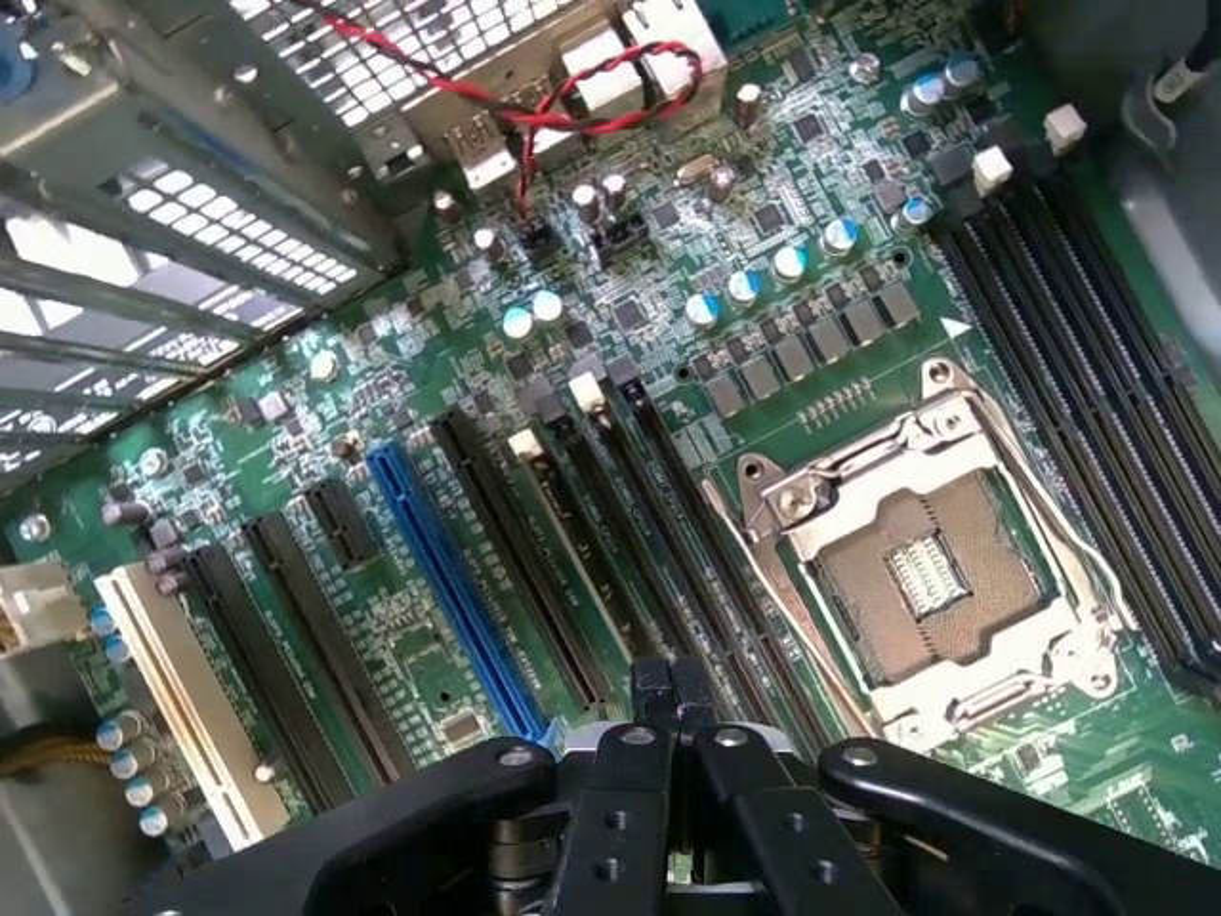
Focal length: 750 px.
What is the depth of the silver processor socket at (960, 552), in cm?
20.2
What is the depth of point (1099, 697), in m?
0.200
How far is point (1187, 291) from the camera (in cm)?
19.4
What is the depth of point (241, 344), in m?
0.207
